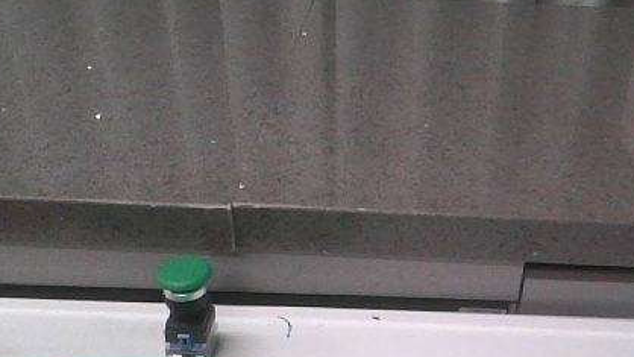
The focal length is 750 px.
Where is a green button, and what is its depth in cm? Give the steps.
Pixel: (181, 275)
Opposite edges: (156, 274), (211, 274)
Size in the image = 211 - 156 = 55 px
Real size ≈ 3.6 cm
Distance from the camera = focal length × real size / size in the image = 750 × 3.6 / 55 = 49.1 cm
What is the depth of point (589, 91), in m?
0.780
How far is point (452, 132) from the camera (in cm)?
67.8
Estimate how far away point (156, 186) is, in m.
0.567
